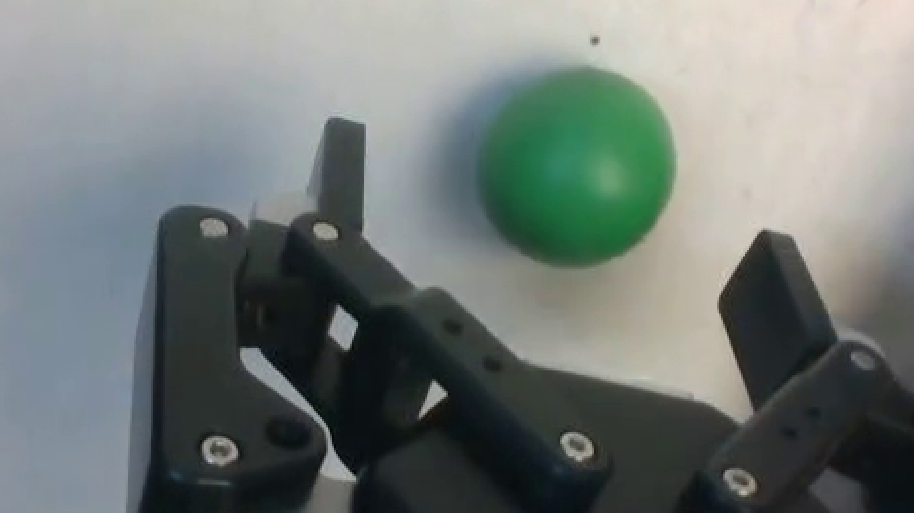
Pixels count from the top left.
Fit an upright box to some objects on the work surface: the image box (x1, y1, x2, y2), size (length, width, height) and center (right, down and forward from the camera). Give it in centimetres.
green ball: [478, 69, 676, 267]; [4.0, 3.7, 4.3]; [2.6, -2.4, 27.4] cm

